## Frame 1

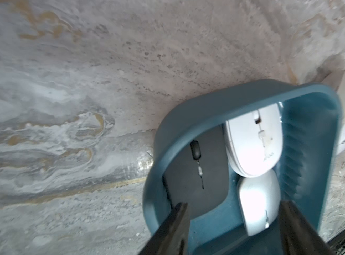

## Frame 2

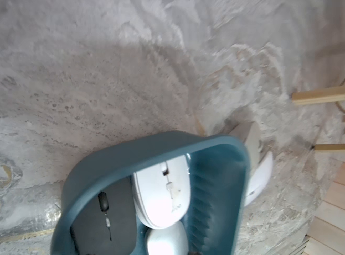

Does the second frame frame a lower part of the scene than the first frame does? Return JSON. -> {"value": "no"}
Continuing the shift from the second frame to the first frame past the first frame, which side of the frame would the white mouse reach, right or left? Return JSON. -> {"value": "right"}
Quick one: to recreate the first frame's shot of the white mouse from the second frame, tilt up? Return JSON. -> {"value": "no"}
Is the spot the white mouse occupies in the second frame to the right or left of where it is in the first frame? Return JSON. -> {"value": "left"}
